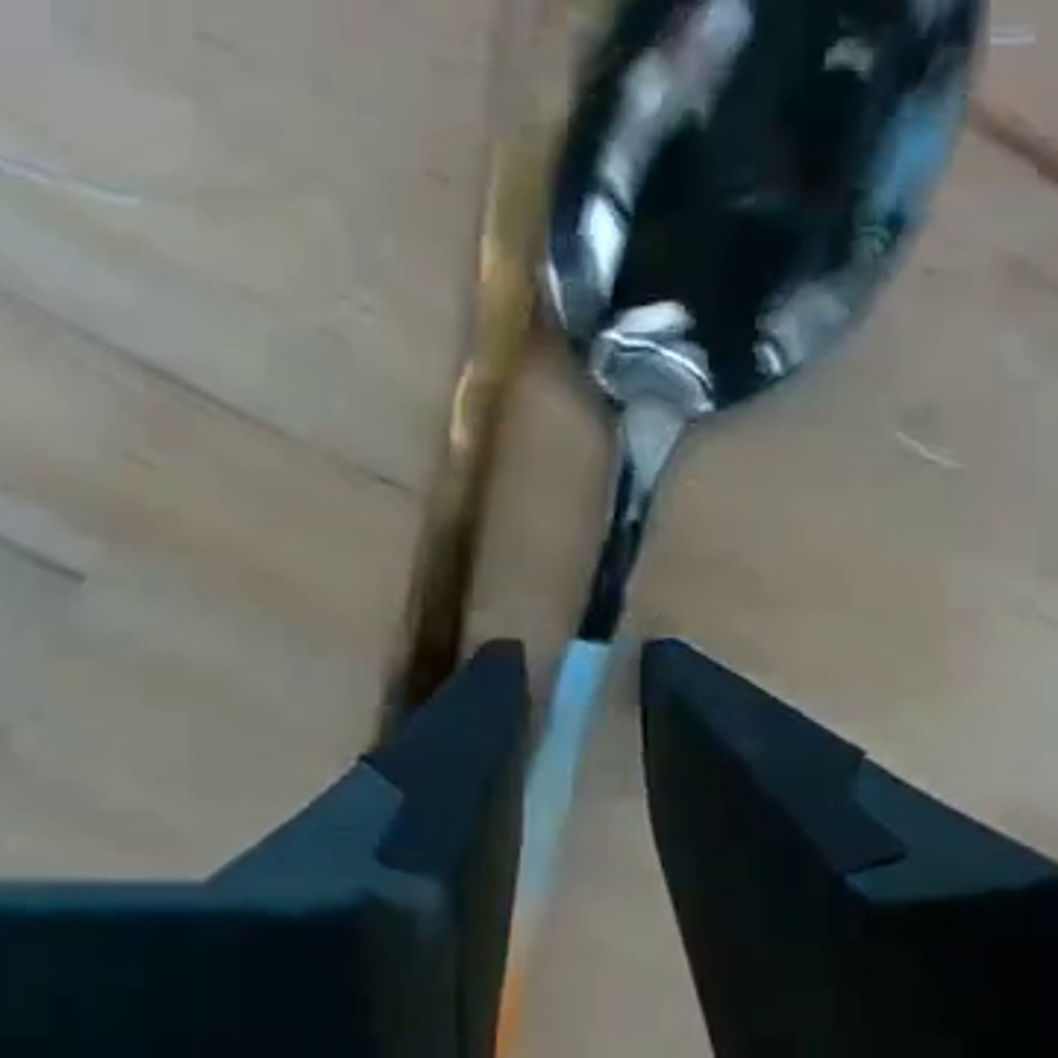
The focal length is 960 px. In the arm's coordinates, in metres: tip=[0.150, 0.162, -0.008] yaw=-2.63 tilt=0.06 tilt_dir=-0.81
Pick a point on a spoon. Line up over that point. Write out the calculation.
Spoon: at (765, 121)
Spot straight below the gripper: (611, 693)
Gap right in the picture ≈ 0.012 m
Gap up in the picture ≈ 0.060 m
Picture right, in the arm's axes = (cos(yaw), sin(yaw)) = (cos(-2.63), sin(-2.63)) = (-0.872, -0.490)
Picture up, in the arm's axes = (-sin(yaw), cos(yaw)) = (0.490, -0.872)
Move = gap right · picture right + gap up · picture up = 0.012 · (-0.872, -0.490) + 0.060 · (0.490, -0.872) = (0.019, -0.058) m
New position = tip + move = (0.150, 0.162) + (0.019, -0.058) = (0.169, 0.104) m
Length of the move = √(0.019² + (-0.058)²) = 0.061 m
Already lined up (within 0.02 m)? 0.061 ≥ 0.02, so no
